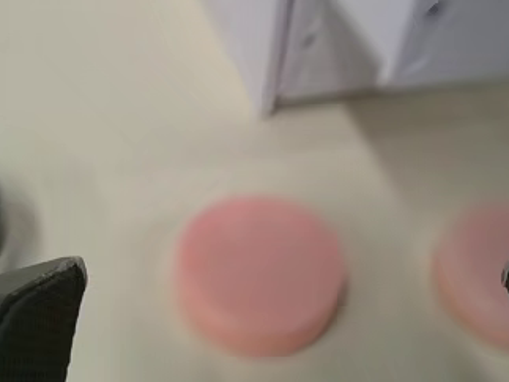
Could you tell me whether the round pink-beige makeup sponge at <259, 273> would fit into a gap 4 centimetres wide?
No

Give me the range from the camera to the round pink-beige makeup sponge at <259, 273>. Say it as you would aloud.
Twenty centimetres

